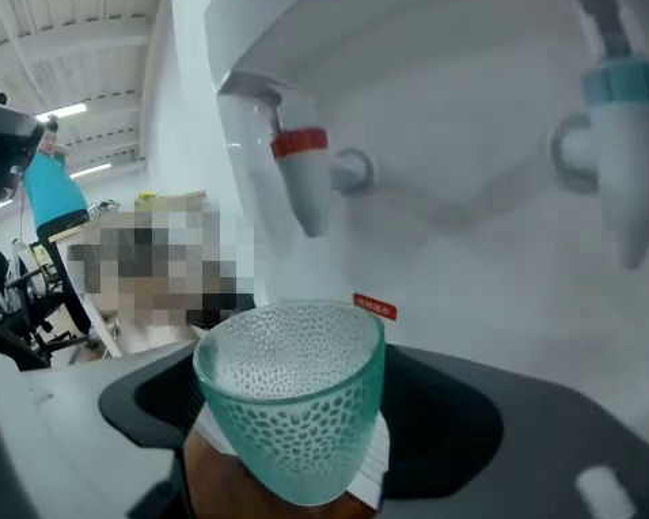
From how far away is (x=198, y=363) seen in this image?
2.40 inches

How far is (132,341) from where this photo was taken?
0.963 meters

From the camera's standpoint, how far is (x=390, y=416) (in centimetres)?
7.0

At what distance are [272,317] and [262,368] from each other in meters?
0.027

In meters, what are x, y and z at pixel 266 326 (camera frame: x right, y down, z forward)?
(-0.028, 0.033, 0.095)

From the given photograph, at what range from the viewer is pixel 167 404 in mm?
48

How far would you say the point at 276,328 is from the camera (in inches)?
3.80

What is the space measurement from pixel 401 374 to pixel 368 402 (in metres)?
0.015

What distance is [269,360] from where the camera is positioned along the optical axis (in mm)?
94

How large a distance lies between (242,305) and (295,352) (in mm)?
682

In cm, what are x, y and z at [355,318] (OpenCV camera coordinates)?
(1.4, 2.6, 8.9)

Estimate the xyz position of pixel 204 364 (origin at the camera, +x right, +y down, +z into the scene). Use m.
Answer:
(-0.045, 0.041, 0.066)

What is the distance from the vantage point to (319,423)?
50mm

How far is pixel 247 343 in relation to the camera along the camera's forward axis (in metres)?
0.091

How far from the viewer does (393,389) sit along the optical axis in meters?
0.069

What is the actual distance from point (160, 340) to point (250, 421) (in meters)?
1.453
